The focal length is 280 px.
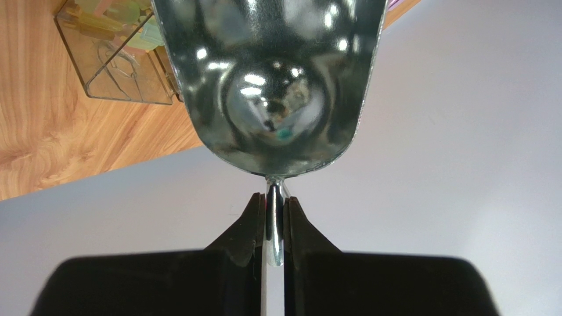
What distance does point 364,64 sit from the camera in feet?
0.32

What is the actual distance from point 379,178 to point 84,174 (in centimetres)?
61.1

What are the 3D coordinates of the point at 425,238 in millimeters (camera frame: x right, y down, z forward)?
(334, 182, 633)

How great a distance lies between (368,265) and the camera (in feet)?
0.11

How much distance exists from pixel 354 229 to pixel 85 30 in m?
0.64

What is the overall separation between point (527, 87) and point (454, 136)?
0.15 meters

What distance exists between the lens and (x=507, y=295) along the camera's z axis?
1.930ft

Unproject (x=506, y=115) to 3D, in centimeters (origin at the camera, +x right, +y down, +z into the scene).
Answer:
(46.2, -8.5, 56.4)

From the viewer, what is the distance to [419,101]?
2.020 ft

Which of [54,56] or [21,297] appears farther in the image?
[21,297]

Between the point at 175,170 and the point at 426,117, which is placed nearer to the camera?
the point at 426,117

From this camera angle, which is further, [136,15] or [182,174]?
[182,174]

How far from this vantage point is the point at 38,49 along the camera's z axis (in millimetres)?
221

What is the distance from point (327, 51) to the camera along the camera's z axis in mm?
97

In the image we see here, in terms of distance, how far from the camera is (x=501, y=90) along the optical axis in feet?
1.84

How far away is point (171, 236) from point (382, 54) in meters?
0.64

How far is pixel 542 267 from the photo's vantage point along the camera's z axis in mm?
565

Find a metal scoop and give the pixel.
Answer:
[270,79]
